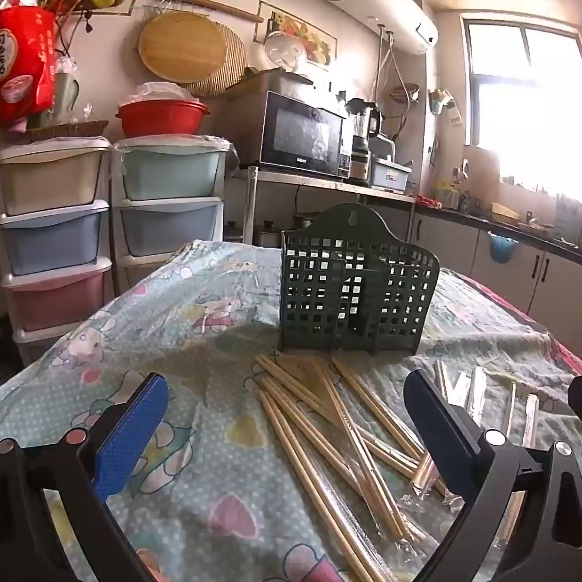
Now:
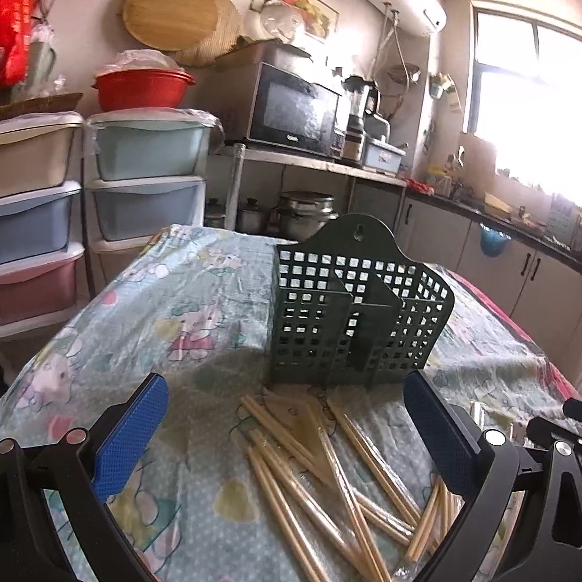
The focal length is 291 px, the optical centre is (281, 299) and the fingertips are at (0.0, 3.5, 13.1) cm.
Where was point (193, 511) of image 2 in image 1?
[206, 436]
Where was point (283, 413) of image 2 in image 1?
[293, 369]
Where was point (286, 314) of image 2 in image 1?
[291, 292]
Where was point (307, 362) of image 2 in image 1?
[313, 331]
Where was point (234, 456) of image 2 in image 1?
[247, 398]
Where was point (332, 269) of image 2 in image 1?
[332, 250]
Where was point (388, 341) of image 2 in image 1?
[383, 305]
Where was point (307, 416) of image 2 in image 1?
[314, 370]
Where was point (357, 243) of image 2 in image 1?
[352, 229]
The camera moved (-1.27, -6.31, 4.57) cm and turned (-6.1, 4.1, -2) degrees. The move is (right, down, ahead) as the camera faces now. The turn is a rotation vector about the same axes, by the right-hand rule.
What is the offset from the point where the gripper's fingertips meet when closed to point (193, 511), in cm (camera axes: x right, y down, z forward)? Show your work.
Same point in image 1: (206, 436)
Lens distortion: too large to triangulate
Estimated depth ~ 14.8 cm
Right of the camera ~ -5.8 cm
Down from the camera ~ 14.1 cm
Offset = (right, down, depth) - fingertips = (-5.8, 14.1, 14.8) - (0.0, 3.5, 13.1) = (-5.8, 10.6, 1.7) cm
Between the fingers? no
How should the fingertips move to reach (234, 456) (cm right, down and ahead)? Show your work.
Same point in image 1: (247, 398)
Lens distortion: too large to triangulate
Estimated depth ~ 19.8 cm
Right of the camera ~ -3.6 cm
Down from the camera ~ 12.1 cm
Offset = (right, down, depth) - fingertips = (-3.6, 12.1, 19.8) - (0.0, 3.5, 13.1) = (-3.6, 8.6, 6.7) cm
Between the fingers? no
